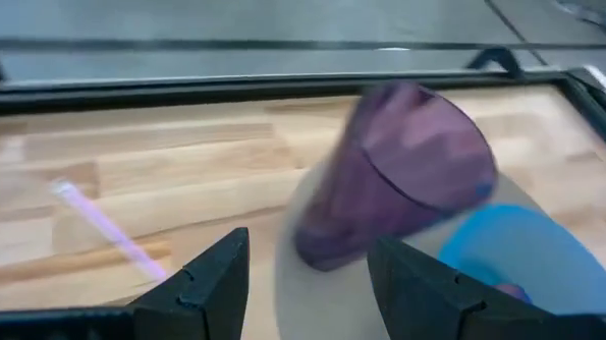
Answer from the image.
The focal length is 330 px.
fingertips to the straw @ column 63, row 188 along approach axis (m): 0.144
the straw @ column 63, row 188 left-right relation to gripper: left
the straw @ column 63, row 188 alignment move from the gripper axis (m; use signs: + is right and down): [-0.183, 0.034]
